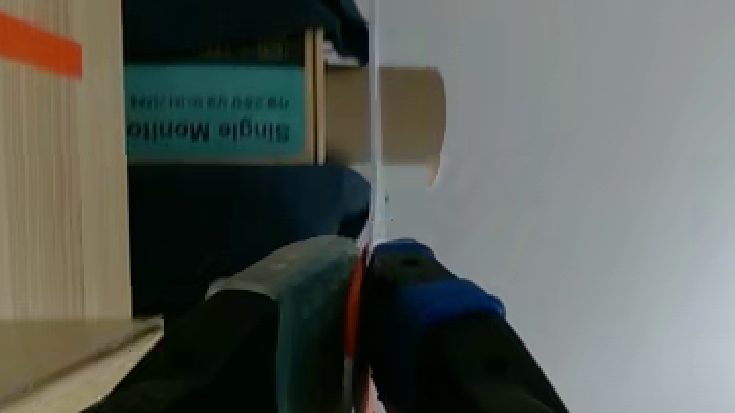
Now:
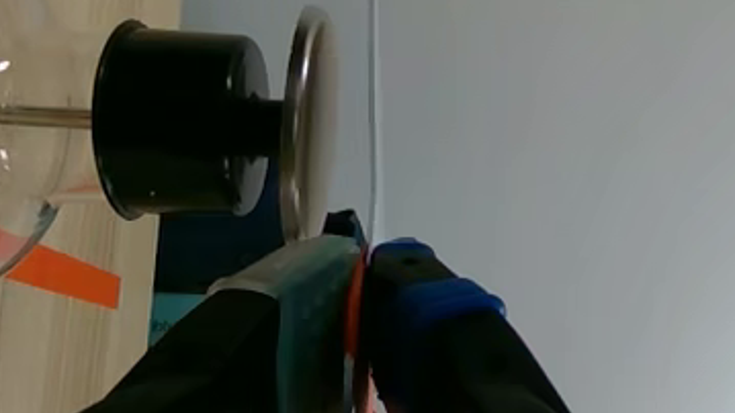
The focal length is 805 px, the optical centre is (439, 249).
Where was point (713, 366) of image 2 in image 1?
[724, 135]
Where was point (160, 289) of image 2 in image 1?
[131, 59]
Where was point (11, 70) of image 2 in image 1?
out of view
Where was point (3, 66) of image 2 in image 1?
out of view
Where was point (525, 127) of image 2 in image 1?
out of view
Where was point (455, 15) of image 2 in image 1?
out of view
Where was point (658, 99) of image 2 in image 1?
out of view
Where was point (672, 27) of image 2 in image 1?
out of view
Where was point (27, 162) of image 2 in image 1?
out of view
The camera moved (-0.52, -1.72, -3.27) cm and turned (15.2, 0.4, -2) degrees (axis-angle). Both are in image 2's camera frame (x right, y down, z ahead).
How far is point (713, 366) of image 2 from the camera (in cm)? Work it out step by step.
In image 1: (724, 135)
Lens distortion: small
Without the rotation = (724, 135) rotated by (-15.2, -0.4, 2) degrees = (718, 360)
Parallax in y = 360 - 366 = -6 px, too small to triangulate
Depth ≈ 121.6 cm
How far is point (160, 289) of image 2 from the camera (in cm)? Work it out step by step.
In image 1: (131, 59)
Lens distortion: small
Without the rotation = (131, 59) rotated by (-15.2, -0.4, 2) degrees = (136, 265)
Parallax in x = 136 - 160 = -24 px
Pixels from centre = 136 - 439 = -303 px
Depth = (focal length · move right - pixels from centre · move ahead) / parallax = (805 · (-0.52) - (-303) · (-3.27)) / (-24) = (-418.6 - 990.81) / (-24) = -1409.41 / (-24) = 58.7 cm
